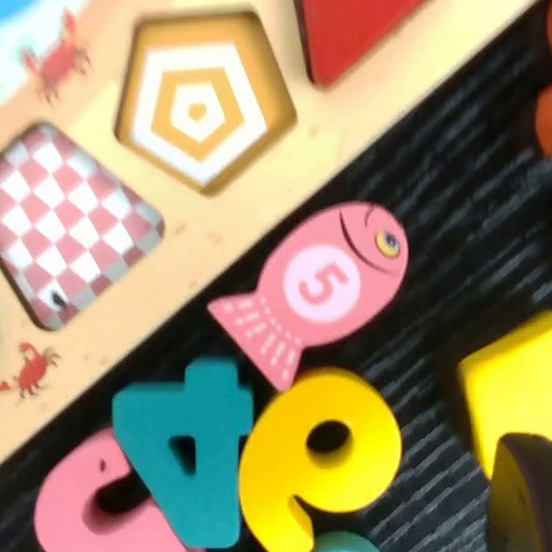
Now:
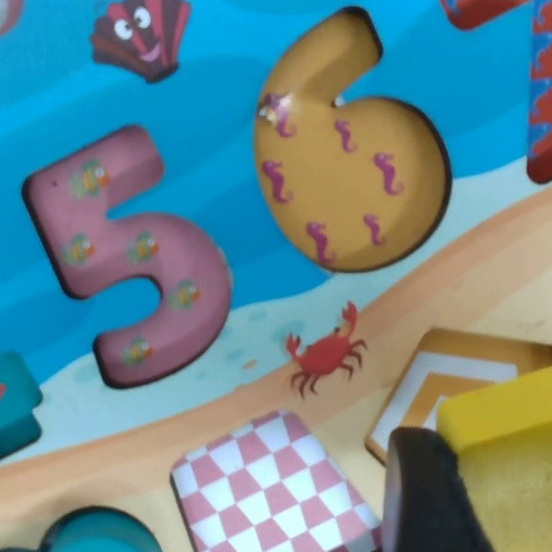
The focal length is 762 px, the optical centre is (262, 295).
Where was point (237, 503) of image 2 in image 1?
[33, 224]
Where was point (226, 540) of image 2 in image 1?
[33, 260]
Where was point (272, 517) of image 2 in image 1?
[67, 232]
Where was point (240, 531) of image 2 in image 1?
[43, 249]
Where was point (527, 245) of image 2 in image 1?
out of view
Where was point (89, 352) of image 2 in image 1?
out of view
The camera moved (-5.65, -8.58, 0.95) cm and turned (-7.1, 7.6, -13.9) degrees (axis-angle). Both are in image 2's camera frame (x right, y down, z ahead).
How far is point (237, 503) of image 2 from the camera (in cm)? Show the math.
In image 1: (33, 224)
Lens distortion: small
Corrected for the turn = (33, 224) rotated by (7.1, -7.6, 13.9) degrees = (-51, 52)
Parallax in y = 52 − 503 = -451 px
Pixels from centre = 52 − 295 = -243 px
Depth = (focal length × move down − pixels from centre × move ahead) ÷ parallax = (762 × (-8.58) − (-243) × 0.95) ÷ (-451) = (-6537.96 − (-230.85)) ÷ (-451) = -6307.11 ÷ (-451) = 14.0 cm
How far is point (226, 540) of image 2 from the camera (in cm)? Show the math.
In image 1: (33, 260)
Lens distortion: small
Corrected for the turn = (33, 260) rotated by (7.1, -7.6, 13.9) degrees = (-59, 90)
Parallax in y = 90 − 540 = -450 px
Pixels from centre = 90 − 295 = -205 px
Depth = (focal length × move down − pixels from centre × move ahead) ÷ parallax = (762 × (-8.58) − (-205) × 0.95) ÷ (-450) = (-6537.96 − (-194.75)) ÷ (-450) = -6343.21 ÷ (-450) = 14.1 cm
